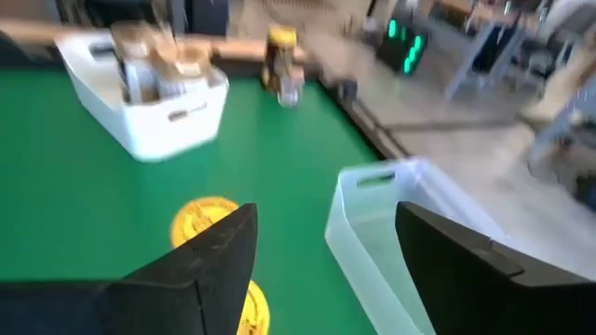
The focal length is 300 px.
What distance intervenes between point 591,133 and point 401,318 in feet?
11.369

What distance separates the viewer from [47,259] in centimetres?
26.1

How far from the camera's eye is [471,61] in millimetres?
2932

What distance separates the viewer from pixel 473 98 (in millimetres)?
3318

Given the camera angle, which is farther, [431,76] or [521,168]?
[431,76]

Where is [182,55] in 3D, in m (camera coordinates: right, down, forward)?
(-0.133, -0.128, 0.348)

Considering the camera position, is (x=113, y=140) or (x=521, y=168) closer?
(x=113, y=140)

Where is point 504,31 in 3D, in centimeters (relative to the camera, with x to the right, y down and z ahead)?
(209.5, -135.9, 302.1)

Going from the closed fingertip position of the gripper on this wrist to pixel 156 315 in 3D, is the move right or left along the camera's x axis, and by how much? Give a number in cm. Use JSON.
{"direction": "left", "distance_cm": 3.2}

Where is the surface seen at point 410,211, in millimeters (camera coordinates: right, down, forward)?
(36, 15, 95)

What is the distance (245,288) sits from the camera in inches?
3.46

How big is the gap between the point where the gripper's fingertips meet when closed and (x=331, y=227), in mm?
224

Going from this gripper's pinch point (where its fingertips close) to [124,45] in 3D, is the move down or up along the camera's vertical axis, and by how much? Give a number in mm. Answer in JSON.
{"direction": "up", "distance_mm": 157}

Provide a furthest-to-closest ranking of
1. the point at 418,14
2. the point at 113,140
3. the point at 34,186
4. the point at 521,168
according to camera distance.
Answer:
1. the point at 418,14
2. the point at 521,168
3. the point at 113,140
4. the point at 34,186

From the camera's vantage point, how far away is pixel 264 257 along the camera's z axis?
0.309 m

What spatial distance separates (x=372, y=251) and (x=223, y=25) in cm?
219.1

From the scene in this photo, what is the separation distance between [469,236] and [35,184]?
15.61 inches

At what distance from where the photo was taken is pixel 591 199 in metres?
2.126

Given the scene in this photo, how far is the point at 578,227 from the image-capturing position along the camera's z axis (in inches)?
76.85

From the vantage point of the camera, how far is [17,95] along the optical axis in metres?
0.408

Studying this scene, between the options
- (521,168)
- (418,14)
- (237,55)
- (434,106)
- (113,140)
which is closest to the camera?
(113,140)

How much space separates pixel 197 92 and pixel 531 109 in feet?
13.792

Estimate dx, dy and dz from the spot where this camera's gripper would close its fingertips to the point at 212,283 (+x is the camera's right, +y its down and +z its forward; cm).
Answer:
(-2.9, 0.7, -4.5)

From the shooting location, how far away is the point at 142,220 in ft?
1.017

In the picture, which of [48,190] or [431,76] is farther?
[431,76]

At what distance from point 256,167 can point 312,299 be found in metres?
0.187

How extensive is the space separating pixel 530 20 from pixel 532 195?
1.828m
